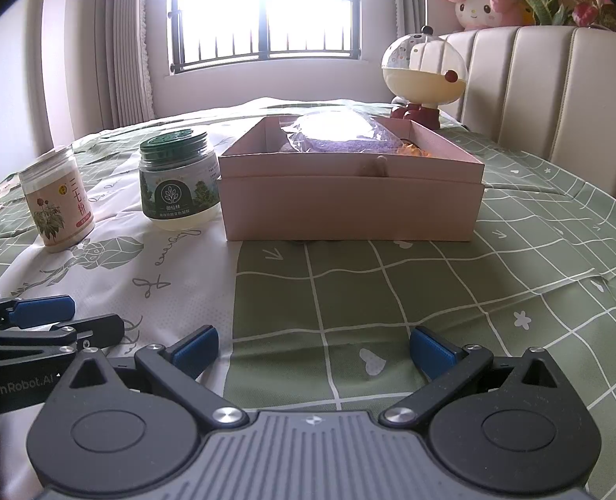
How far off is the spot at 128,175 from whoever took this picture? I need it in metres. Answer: Approximately 0.413 m.
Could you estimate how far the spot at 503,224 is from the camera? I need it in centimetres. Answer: Approximately 23.7 cm.
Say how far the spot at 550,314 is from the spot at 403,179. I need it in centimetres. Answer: Approximately 13.9 cm.
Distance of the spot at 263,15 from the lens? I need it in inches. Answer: Approximately 61.9 in.
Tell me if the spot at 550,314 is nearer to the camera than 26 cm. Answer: Yes.
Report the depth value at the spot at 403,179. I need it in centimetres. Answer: Approximately 19.2 cm.
